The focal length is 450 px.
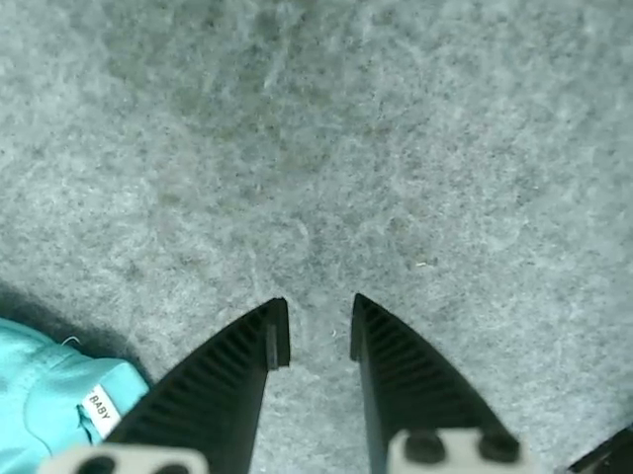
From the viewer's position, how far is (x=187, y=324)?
0.612ft

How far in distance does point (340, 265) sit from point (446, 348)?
2.56 inches

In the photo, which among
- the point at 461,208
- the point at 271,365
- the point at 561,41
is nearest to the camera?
the point at 271,365

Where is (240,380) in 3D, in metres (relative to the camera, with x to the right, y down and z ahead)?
(-0.016, 0.031, 0.098)

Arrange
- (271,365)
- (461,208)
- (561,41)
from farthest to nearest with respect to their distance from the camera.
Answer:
(461,208) → (561,41) → (271,365)

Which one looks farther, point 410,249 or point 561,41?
point 410,249

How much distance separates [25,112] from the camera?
14.5 cm

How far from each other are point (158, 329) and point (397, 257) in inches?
4.06

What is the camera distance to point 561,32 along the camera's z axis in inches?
5.49

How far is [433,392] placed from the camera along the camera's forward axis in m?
0.091

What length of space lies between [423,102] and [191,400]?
0.114 metres

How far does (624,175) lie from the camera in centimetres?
16.3

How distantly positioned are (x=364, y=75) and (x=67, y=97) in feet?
0.312

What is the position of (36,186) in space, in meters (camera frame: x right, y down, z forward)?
(-0.098, -0.018, 0.157)

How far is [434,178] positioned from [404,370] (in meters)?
0.083

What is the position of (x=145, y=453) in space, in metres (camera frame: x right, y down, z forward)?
(-0.028, 0.036, 0.075)

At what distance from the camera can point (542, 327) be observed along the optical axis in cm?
19.4

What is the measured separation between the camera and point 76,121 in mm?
147

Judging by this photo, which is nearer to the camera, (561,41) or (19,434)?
(561,41)

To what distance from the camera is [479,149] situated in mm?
156

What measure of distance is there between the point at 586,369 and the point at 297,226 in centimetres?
15.3

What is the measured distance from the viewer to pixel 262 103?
5.75 inches
